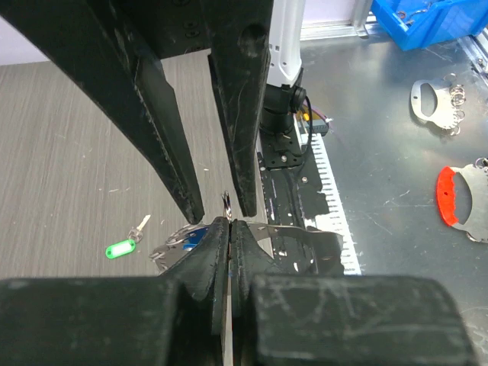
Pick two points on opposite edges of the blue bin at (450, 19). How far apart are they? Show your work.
Actual size ~ 23.0 cm
Edge pixels: (380, 25), (486, 25)
Size in the image = 486 - 380 = 106 px
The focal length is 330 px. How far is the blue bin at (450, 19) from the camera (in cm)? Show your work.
Depth = focal length * actual size / size in the image = 330 * 23.0 / 106 = 71.6 cm
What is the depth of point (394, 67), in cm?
72.4
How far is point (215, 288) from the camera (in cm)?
7.5
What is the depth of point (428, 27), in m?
0.701
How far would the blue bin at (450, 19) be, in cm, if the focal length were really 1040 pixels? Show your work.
Depth = focal length * actual size / size in the image = 1040 * 23.0 / 106 = 225.7 cm
